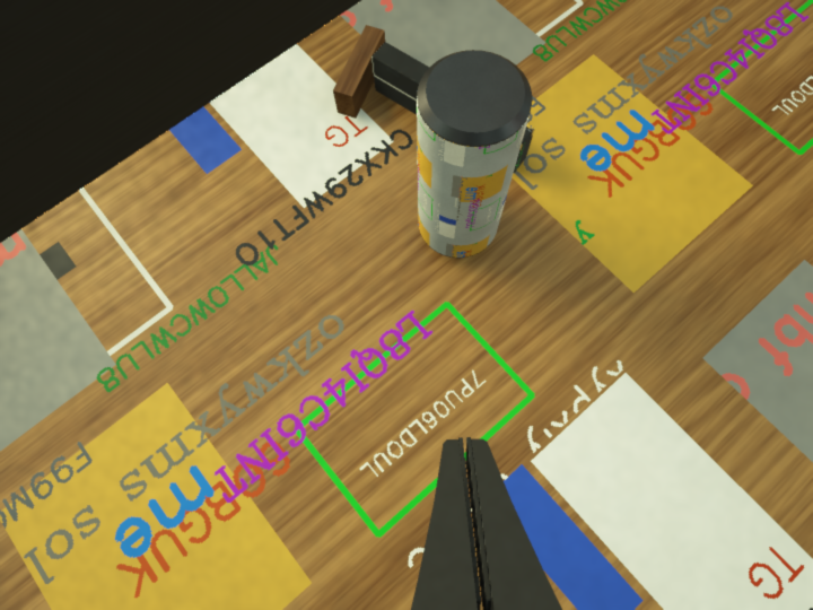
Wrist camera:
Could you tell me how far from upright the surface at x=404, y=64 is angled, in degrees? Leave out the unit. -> 90
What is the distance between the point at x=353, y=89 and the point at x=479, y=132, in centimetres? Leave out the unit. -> 17.3
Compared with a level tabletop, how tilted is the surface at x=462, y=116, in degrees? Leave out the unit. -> 0
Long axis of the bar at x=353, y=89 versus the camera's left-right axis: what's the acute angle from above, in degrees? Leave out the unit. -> 69
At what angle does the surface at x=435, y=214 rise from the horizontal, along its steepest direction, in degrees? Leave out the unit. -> 90
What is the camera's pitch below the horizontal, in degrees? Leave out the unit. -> 71
